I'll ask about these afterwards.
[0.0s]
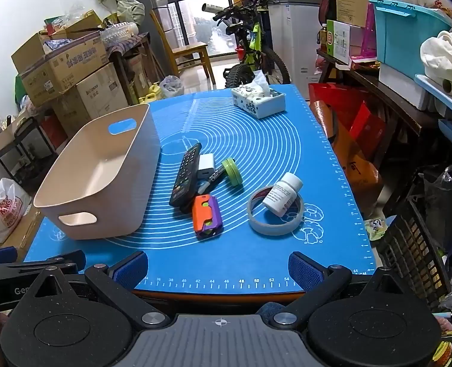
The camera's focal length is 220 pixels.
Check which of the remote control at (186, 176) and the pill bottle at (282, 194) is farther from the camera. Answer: the remote control
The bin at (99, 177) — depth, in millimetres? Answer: 494 millimetres
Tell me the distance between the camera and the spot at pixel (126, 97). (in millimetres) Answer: 1362 millimetres
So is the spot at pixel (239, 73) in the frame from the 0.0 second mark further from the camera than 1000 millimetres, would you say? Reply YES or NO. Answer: NO
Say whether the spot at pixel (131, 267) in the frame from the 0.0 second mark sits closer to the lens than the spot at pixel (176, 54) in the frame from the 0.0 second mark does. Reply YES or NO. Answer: YES
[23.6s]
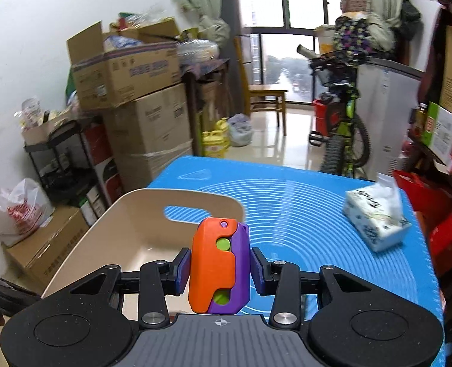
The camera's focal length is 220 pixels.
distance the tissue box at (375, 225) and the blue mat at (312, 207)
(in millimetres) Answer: 150 millimetres
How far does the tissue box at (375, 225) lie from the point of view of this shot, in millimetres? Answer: 328 millimetres
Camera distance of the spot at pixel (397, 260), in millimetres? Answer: 309 millimetres
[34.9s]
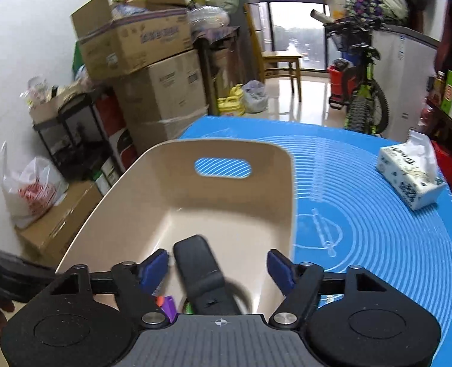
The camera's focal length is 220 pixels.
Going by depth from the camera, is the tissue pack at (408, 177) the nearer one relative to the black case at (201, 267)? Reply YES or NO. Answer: NO
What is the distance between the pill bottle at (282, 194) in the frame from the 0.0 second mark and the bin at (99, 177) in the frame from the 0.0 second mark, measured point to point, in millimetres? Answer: 436 millimetres
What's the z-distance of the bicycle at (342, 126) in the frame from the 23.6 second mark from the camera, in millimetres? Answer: 883 millimetres
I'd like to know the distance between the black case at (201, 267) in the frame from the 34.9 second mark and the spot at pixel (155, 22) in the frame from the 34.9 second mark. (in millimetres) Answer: 946 millimetres
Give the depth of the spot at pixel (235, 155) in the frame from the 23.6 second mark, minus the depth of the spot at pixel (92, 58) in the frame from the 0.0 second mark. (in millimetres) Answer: 773 millimetres
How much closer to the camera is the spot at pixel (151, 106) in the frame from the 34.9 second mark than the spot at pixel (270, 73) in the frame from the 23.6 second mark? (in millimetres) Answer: 1932 millimetres
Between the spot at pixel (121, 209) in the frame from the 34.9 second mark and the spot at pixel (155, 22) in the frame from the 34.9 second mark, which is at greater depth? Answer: the spot at pixel (155, 22) in the frame from the 34.9 second mark
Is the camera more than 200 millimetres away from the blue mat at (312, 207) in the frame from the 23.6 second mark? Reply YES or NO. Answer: YES
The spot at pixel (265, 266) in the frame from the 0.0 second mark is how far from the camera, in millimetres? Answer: 281 millimetres
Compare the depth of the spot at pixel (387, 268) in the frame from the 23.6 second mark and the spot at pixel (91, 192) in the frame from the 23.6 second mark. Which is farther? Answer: the spot at pixel (91, 192) in the frame from the 23.6 second mark
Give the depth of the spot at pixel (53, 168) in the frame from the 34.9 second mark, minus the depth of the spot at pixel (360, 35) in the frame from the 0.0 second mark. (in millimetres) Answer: 120 millimetres
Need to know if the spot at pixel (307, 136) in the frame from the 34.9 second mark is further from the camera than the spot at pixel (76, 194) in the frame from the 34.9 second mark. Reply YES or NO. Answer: NO
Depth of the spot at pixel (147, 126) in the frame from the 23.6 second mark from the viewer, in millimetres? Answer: 931 millimetres
